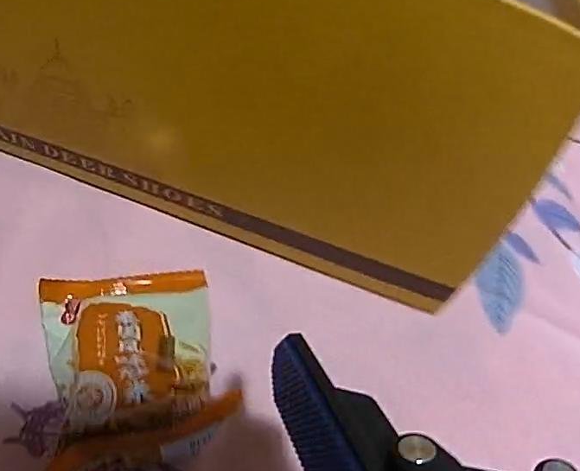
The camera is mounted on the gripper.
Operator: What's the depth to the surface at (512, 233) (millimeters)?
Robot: The depth is 236 mm.
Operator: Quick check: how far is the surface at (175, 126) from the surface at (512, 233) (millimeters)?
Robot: approx 164 mm
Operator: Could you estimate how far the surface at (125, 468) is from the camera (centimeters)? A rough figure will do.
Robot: About 14 cm.
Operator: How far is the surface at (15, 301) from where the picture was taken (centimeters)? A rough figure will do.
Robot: Approximately 16 cm.
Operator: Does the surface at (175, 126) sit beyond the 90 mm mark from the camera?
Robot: Yes.
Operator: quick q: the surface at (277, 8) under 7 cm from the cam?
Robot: No.
